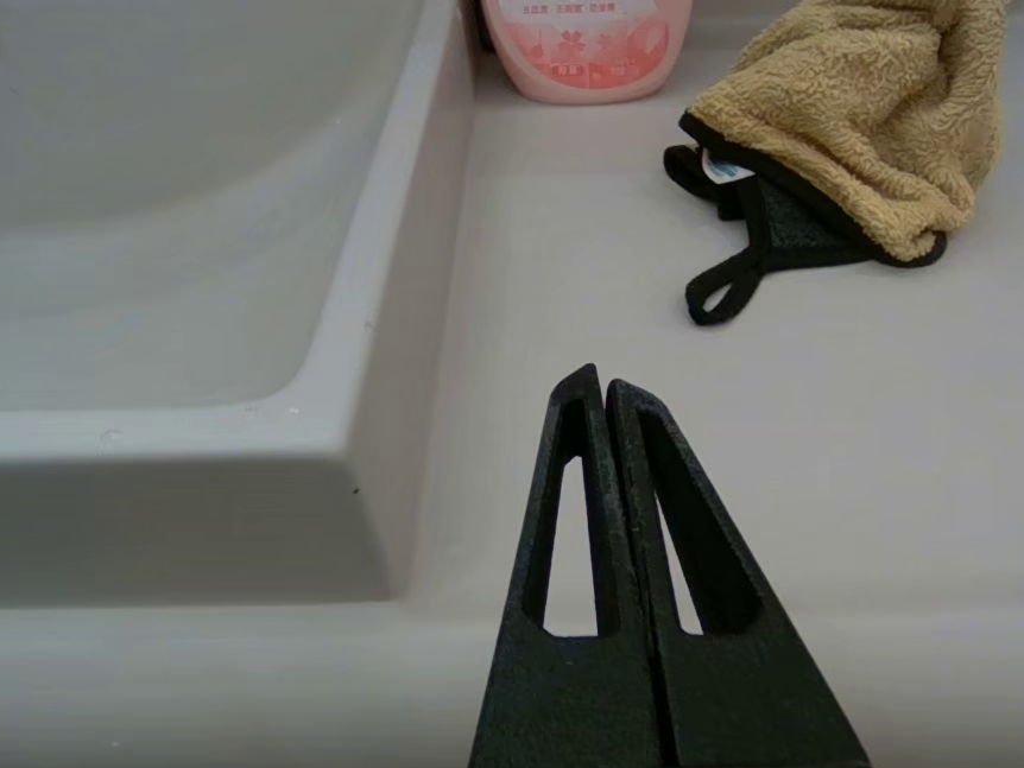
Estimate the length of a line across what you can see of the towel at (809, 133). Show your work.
Physical size ≈ 12.2 cm
Edges: (688, 133), (999, 133)
Size in the image = 999 - 688 = 311 px
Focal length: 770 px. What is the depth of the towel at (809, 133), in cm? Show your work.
Distance = focal length × physical size / size in the image = 770 × 12.2 / 311 = 30.2 cm
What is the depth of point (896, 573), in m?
0.212
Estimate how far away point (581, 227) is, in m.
0.336
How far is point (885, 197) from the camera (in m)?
0.305
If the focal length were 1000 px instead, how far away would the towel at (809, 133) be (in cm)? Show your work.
Distance = focal length × physical size / size in the image = 1000 × 12.2 / 311 = 39.2 cm
